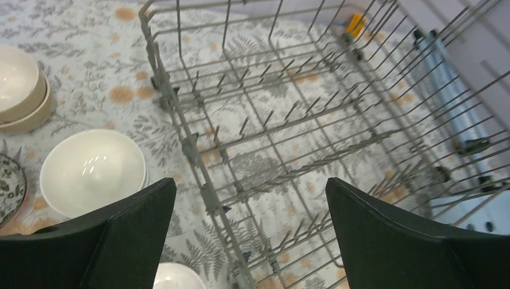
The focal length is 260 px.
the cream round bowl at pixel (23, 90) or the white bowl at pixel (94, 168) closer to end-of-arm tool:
the white bowl
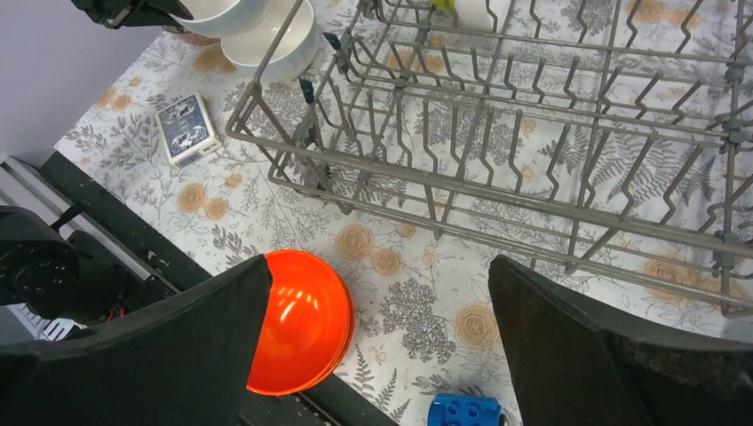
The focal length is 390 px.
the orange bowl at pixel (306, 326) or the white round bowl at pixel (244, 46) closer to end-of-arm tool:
the orange bowl
